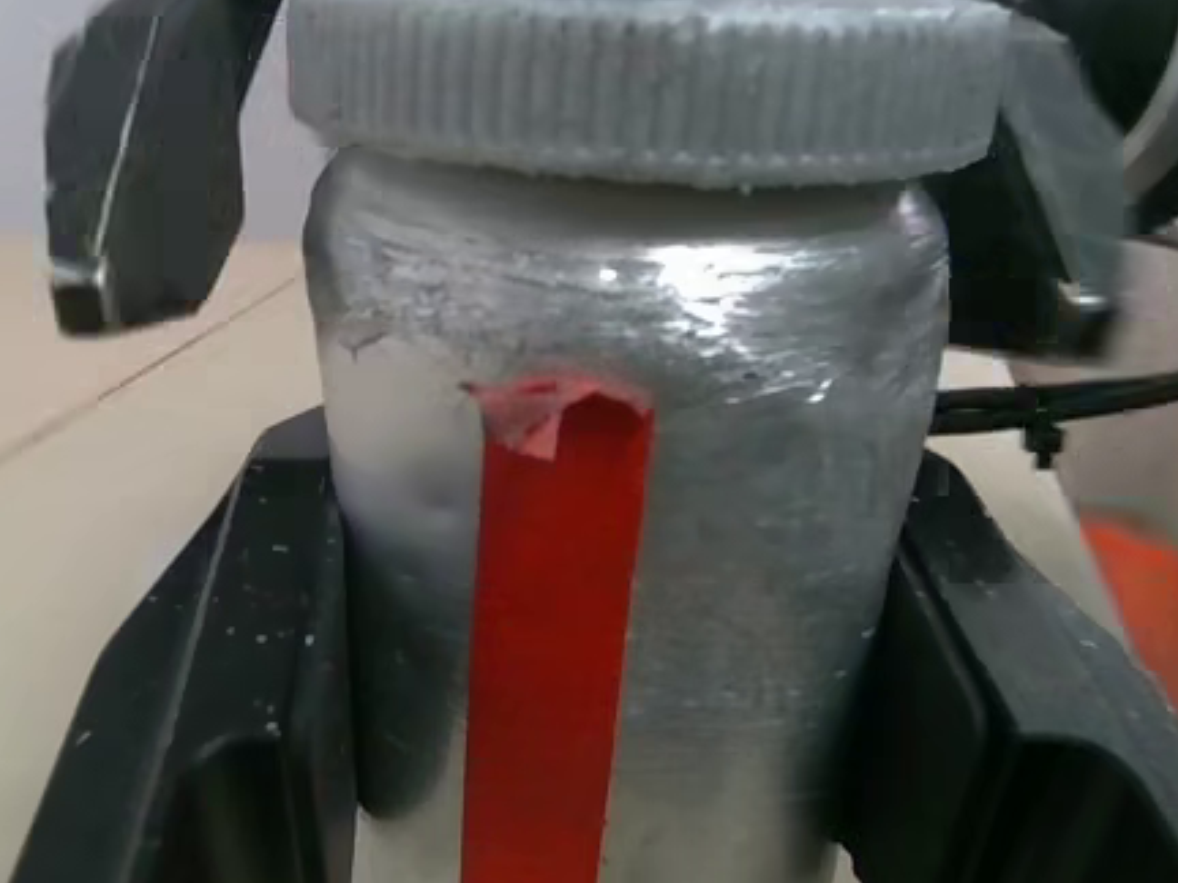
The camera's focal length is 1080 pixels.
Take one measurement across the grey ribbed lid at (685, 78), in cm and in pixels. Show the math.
Physical span ~ 4.2 cm
Endpoints: (290, 55), (1000, 97)
Apparent span = sqrt((1000 - 290)**2 + (97 - 55)**2) = 711 px
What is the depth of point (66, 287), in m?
0.073
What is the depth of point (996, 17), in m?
0.061
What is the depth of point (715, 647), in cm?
6.4
